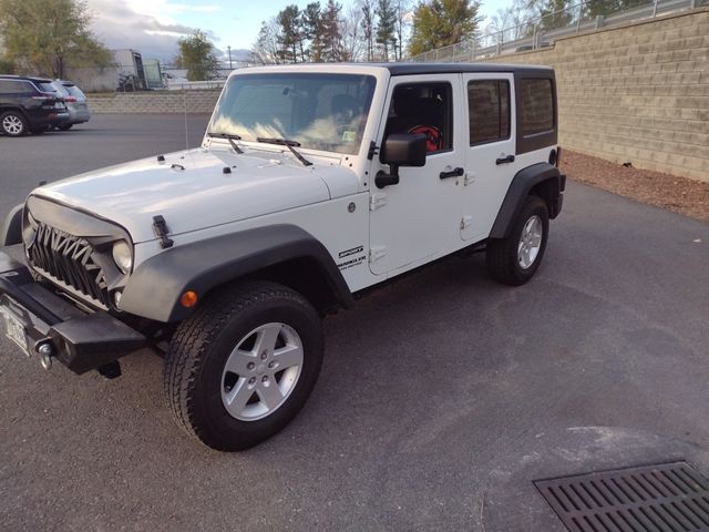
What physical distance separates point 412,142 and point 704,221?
620 cm

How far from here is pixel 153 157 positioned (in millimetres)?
3588

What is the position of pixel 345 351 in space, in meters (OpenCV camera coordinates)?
(-0.07, 0.61, 3.63)

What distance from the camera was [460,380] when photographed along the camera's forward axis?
3.30 meters

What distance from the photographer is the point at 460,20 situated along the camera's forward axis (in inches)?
1601

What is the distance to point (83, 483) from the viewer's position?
2.40m

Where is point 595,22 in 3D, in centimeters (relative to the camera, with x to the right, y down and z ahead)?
(597, -603, 1263)

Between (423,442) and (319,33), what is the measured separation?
179 ft

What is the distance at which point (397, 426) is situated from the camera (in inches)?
112

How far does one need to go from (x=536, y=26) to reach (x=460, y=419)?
1679 cm

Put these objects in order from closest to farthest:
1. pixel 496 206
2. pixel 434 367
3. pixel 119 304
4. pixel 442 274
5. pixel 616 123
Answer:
pixel 119 304, pixel 434 367, pixel 496 206, pixel 442 274, pixel 616 123

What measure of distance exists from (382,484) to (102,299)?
1.61m

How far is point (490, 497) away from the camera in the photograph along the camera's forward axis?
2.36 metres

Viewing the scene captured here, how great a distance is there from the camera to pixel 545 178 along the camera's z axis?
15.4ft

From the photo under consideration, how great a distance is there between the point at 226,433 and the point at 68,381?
1344 mm

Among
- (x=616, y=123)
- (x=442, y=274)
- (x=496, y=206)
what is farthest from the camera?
(x=616, y=123)

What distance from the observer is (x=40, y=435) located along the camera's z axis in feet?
8.95

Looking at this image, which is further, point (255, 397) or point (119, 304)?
point (255, 397)

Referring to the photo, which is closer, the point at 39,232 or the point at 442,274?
the point at 39,232

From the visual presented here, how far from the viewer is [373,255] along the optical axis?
129 inches

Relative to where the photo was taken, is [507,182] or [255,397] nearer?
[255,397]

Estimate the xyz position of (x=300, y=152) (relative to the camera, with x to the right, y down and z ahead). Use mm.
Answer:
(-342, -723, 3242)

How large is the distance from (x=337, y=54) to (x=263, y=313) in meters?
51.3
